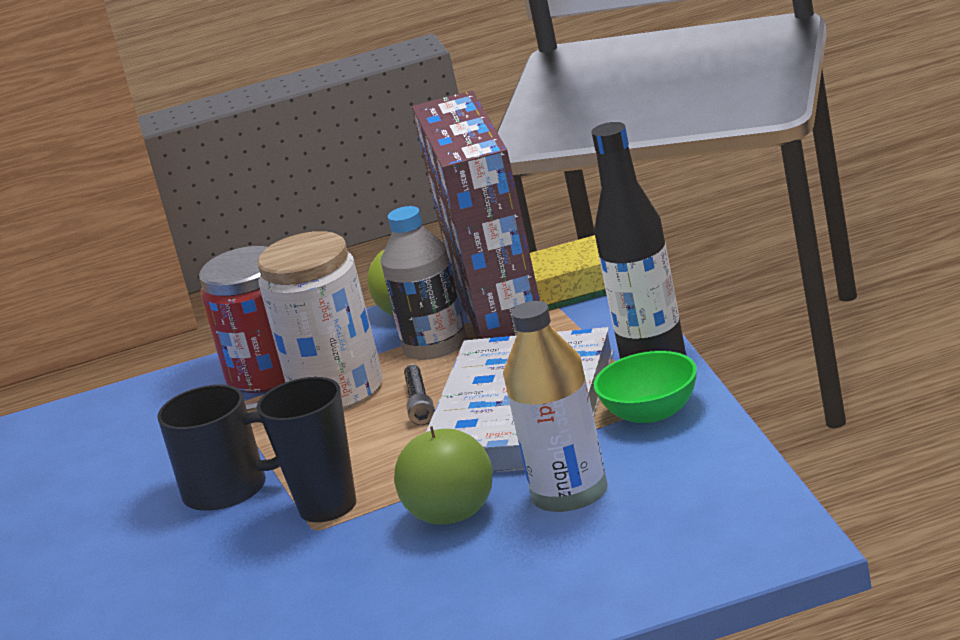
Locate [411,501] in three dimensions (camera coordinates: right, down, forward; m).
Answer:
(-0.056, 0.149, 1.981)

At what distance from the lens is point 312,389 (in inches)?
81.18

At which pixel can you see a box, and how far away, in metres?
(477, 211), 2.207 metres

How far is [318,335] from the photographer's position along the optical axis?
2.192m

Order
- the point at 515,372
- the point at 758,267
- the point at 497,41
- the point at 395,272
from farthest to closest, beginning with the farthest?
the point at 497,41 → the point at 758,267 → the point at 395,272 → the point at 515,372

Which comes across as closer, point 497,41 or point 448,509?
point 448,509

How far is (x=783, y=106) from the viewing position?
3183 millimetres

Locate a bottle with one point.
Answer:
(421, 288)

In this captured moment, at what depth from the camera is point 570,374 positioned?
1.944 metres

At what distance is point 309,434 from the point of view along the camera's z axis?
2.008 meters

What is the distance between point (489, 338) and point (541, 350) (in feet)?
1.011

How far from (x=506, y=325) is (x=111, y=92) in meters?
1.747

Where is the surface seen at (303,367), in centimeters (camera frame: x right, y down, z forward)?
(-16.2, 4.4, 221.1)

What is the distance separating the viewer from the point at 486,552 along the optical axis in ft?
6.425

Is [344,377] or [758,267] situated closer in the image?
[344,377]

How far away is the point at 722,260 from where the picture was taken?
3.873m

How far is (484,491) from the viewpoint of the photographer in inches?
78.23

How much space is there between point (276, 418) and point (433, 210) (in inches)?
88.53

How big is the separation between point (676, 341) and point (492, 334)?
7.51 inches
